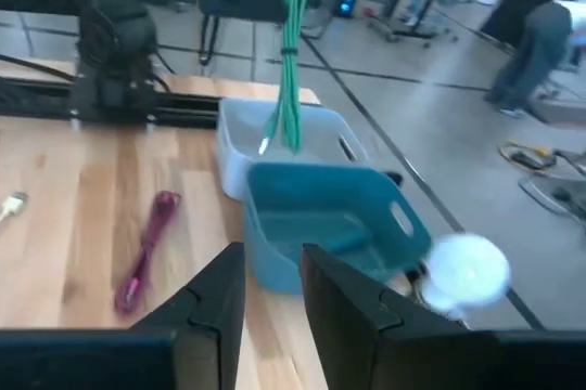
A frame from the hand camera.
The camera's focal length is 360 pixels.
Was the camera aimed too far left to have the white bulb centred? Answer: yes
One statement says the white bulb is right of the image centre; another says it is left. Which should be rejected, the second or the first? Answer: the second
